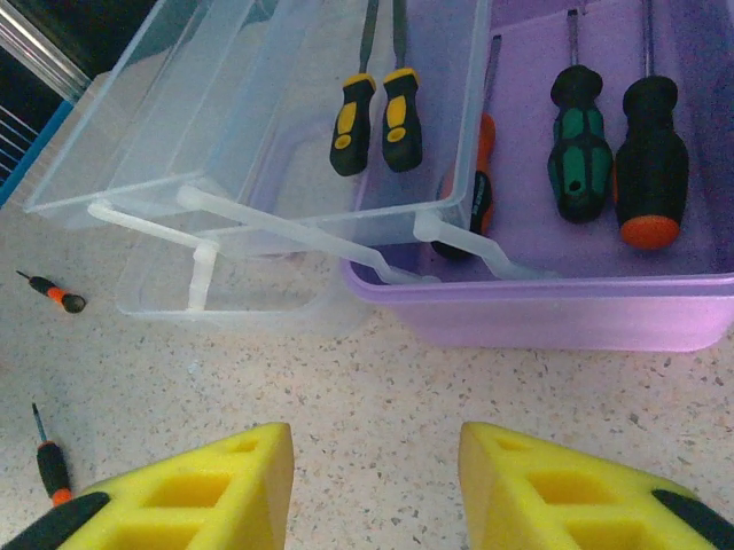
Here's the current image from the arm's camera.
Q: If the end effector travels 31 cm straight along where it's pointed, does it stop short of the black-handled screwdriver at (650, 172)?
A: Nope
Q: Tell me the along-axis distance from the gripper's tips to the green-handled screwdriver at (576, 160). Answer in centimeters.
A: 15.2 cm
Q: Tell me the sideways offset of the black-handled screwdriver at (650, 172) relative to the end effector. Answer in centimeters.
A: Right 12.3 cm
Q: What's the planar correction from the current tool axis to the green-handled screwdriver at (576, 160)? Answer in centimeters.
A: Right 9.9 cm, up 2.8 cm
